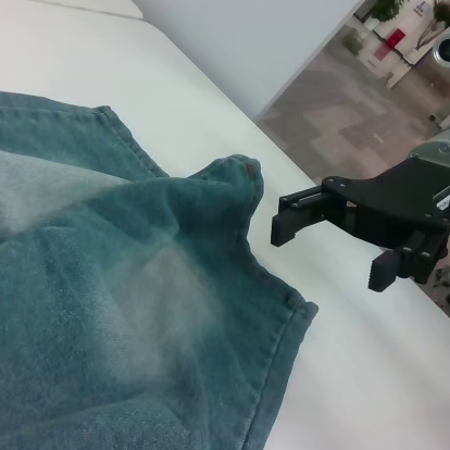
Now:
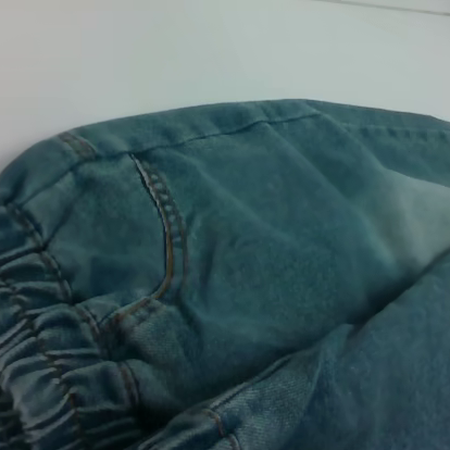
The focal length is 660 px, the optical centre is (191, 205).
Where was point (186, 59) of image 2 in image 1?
out of view
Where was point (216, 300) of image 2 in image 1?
out of view
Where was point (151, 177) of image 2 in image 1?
out of view
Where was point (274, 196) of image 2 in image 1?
out of view
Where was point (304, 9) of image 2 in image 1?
out of view
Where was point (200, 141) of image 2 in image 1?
out of view
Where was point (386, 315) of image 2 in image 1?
out of view
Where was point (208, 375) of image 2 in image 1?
out of view
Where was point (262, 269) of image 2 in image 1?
out of view
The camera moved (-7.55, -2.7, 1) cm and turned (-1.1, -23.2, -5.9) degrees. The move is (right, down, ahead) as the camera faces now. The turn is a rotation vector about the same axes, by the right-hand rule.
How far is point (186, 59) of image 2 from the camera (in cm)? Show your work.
In image 1: out of view, so can't triangulate
Depth by eye ~ 40.7 cm
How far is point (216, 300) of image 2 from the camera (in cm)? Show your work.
In image 1: out of view, so can't triangulate
Depth by eye ~ 28.6 cm
